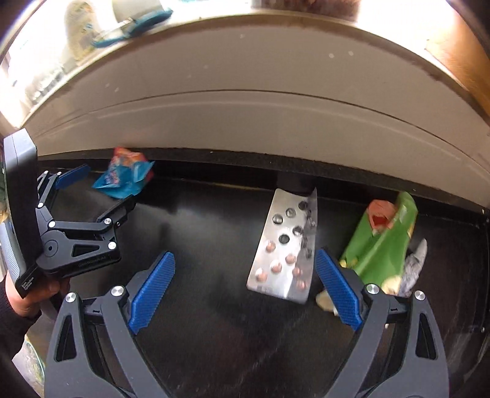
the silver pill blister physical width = 5.3 centimetres
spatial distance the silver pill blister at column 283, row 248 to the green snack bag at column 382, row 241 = 9.5 centimetres
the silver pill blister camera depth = 17.8 centimetres
